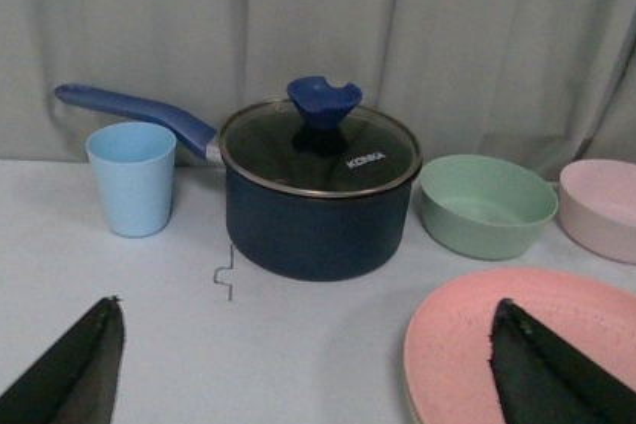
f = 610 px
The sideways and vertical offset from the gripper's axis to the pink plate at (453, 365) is 13.7 centimetres right and 24.9 centimetres down.
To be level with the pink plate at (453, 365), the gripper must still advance 21.5 centimetres.
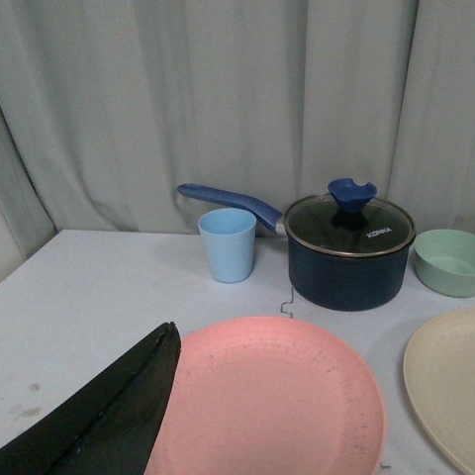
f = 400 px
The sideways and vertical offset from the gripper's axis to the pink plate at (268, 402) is 3.6 centimetres left and 25.4 centimetres down.
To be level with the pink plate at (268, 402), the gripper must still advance 17.6 centimetres.
